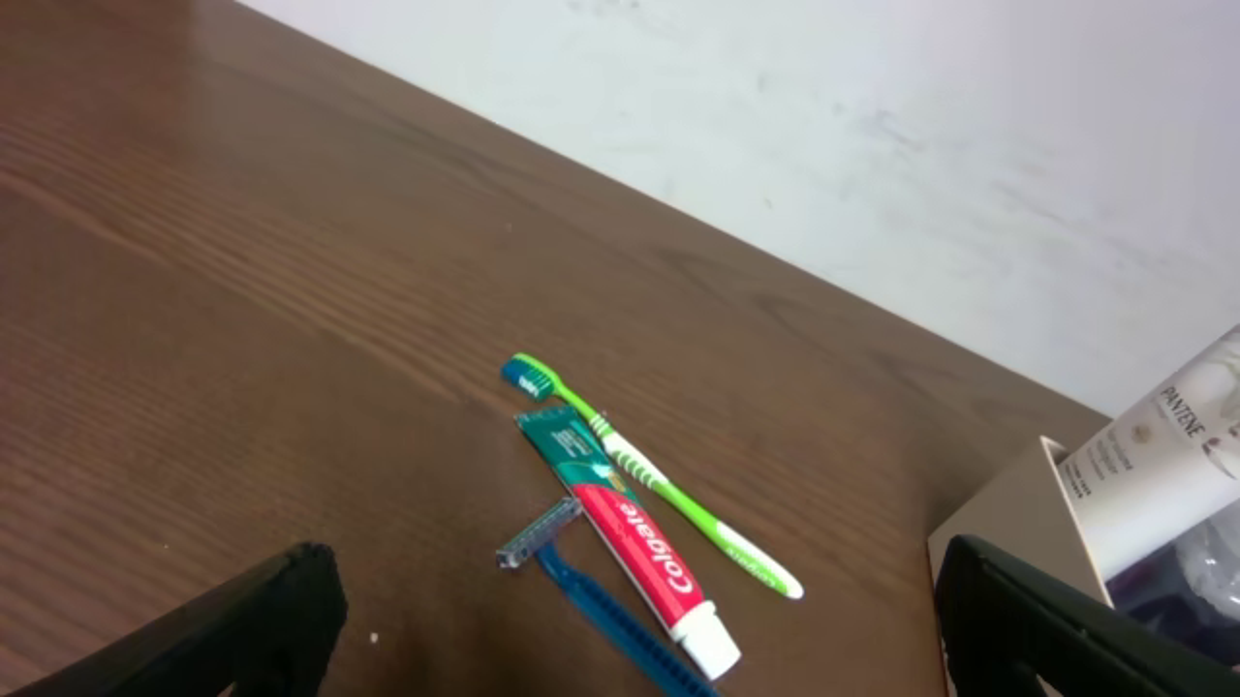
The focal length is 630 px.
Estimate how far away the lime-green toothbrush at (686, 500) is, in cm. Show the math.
Real span ≈ 18.8 cm
Edge pixels: (509, 359), (803, 593)
Apparent span = √((803 − 509)² + (593 − 359)²) = 376 px
Distance from the camera = focal length × real span / apparent span = 630 × 18.8 / 376 = 31.5 cm
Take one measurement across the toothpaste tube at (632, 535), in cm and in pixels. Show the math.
Real span ≈ 2.1 cm
Edge pixels: (611, 551), (652, 522)
Apparent span = √((652 − 611)² + (551 − 522)²) = 50 px
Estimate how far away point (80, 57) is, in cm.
42.3
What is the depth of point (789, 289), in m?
0.558
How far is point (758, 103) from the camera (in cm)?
53.1
